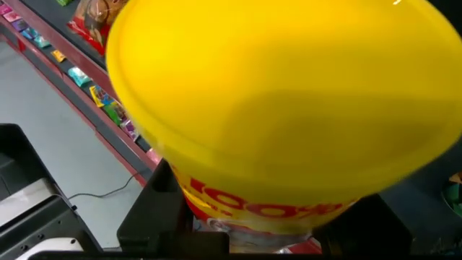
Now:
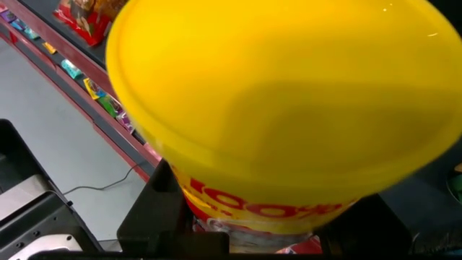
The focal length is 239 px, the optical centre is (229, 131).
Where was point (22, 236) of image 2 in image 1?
[26, 239]
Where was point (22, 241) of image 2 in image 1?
[26, 244]
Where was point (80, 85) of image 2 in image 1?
[86, 93]
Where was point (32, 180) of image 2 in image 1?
[38, 183]
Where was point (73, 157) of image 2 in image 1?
[74, 164]
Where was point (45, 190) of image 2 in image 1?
[51, 193]
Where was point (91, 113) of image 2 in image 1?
[94, 121]
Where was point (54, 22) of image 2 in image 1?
[66, 31]
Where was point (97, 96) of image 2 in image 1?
[102, 104]
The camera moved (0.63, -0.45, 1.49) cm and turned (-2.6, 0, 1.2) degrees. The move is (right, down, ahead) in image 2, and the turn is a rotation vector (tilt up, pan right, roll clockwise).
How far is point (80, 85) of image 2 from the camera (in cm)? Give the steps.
Same point in image 1: (86, 93)
Lens distortion: small
Without the rotation = (86, 93) rotated by (2.6, 0, -1.2) degrees = (84, 85)
Parallax in x = 84 − 80 = 4 px, too small to triangulate
Depth ≈ 95.0 cm
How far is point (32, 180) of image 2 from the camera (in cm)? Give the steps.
Same point in image 1: (38, 183)
Lens distortion: small
Without the rotation = (38, 183) rotated by (2.6, 0, -1.2) degrees = (41, 176)
Parallax in x = 41 − 32 = 9 px, too small to triangulate
Depth ≈ 44.2 cm
